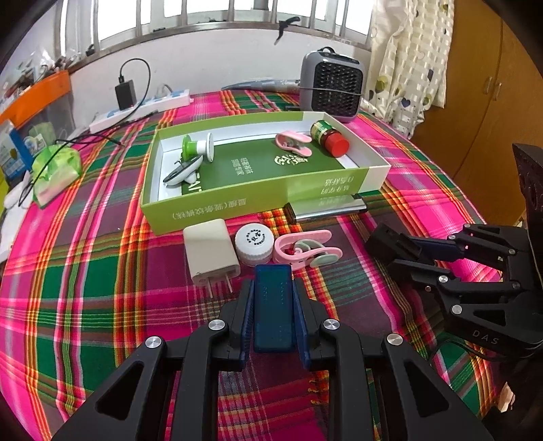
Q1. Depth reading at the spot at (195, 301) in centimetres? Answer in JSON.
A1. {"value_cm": 12.7}

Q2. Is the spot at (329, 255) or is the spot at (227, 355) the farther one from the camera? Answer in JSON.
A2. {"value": "spot at (329, 255)"}

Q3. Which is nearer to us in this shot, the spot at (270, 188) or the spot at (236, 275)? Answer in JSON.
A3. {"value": "spot at (236, 275)"}

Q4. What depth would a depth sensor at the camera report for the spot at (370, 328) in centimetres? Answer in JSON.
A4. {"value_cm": 12.1}

